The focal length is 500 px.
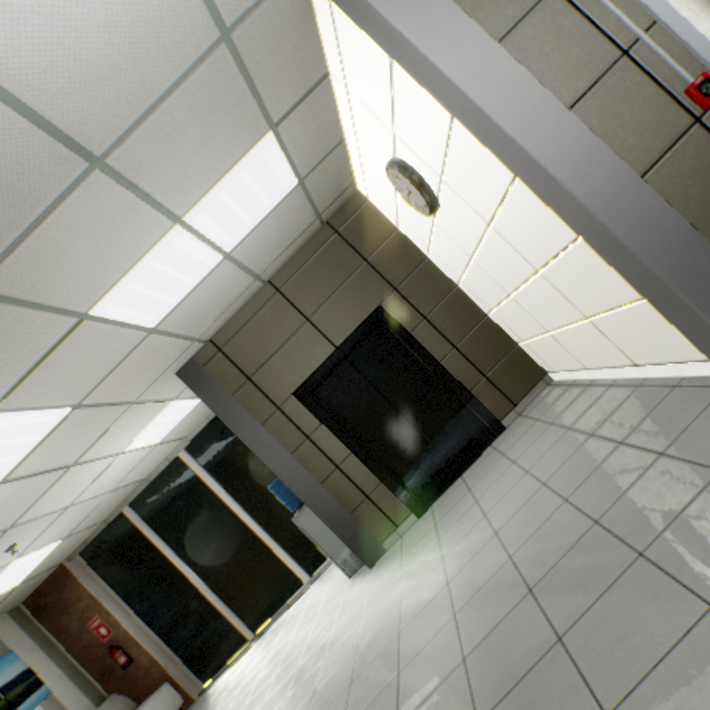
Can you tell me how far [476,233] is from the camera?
13.2 ft

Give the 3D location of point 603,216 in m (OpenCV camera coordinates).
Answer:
(1.24, -0.69, 2.38)

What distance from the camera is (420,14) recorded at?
254 cm

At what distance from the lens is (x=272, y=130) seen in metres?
3.91

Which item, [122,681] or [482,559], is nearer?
[482,559]

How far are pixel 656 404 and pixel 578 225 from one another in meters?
1.31

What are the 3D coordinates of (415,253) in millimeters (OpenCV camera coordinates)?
(759, -1225, 6021)

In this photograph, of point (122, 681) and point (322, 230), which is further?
point (122, 681)

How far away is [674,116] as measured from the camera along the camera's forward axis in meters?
2.40

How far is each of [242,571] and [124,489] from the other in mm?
2448

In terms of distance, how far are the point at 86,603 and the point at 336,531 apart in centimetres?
577

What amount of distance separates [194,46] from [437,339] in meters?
3.94

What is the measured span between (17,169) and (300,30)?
1.87 metres

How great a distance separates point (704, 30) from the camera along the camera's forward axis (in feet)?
15.1

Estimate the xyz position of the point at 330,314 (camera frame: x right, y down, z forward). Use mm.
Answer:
(-274, -486, 6085)

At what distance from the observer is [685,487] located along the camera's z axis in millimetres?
2114

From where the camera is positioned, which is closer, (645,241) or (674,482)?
(674,482)

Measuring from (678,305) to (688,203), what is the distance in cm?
51

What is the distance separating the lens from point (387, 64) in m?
3.00

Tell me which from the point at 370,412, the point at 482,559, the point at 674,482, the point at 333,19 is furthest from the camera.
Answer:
the point at 370,412

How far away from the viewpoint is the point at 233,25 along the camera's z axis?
2.88 m

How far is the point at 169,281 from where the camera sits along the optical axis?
14.6 ft

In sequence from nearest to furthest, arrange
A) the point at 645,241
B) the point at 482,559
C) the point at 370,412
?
the point at 645,241, the point at 482,559, the point at 370,412
